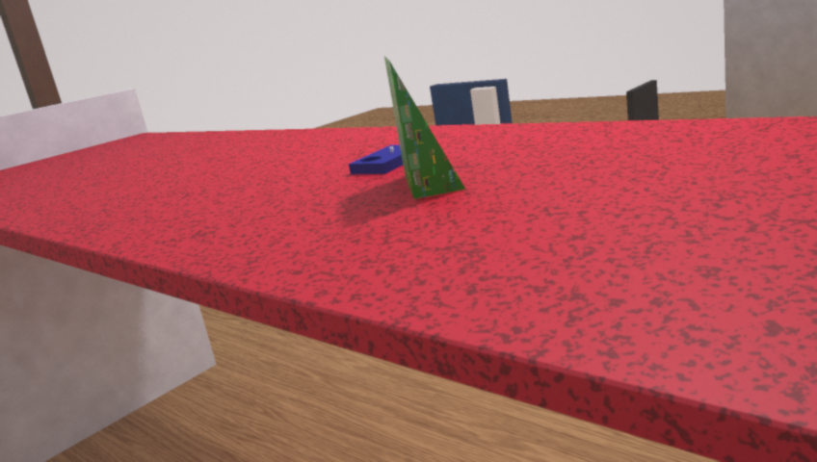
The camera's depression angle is 18°.
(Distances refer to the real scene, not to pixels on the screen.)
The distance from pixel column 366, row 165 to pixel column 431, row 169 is 6.8 in.
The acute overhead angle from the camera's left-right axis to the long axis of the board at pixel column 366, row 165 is 57°.
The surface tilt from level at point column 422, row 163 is 90°.
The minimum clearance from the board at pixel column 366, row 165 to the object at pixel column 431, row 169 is 1.6 in.
